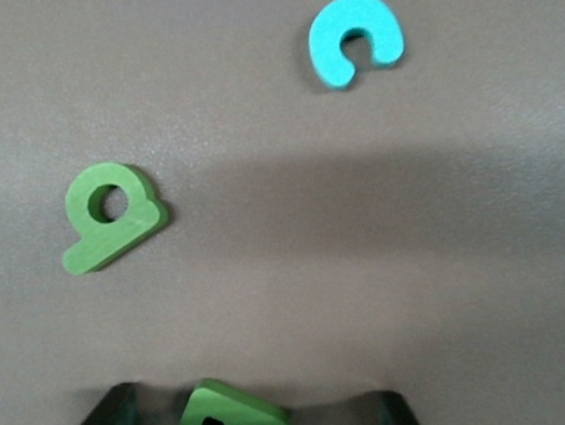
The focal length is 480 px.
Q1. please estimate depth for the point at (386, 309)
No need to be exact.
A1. 14 cm

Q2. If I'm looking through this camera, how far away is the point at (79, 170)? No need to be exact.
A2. 14 cm

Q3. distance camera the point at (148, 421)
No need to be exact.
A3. 15 cm

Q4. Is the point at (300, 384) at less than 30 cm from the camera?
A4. yes

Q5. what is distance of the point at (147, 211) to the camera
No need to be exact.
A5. 14 cm

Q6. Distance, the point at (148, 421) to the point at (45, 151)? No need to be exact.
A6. 9 cm

